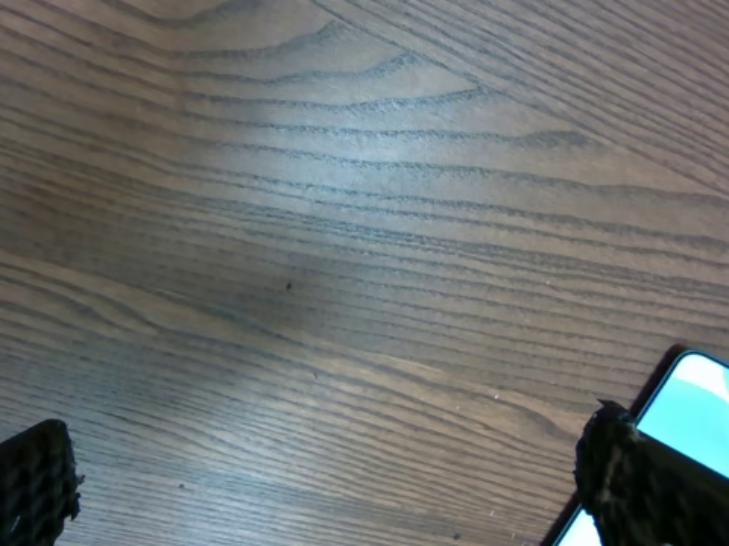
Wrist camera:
To be level with the phone near (710, 410), the gripper must still advance 11.7 centimetres.
To grasp the phone near (710, 410), the jaws have to slide right.
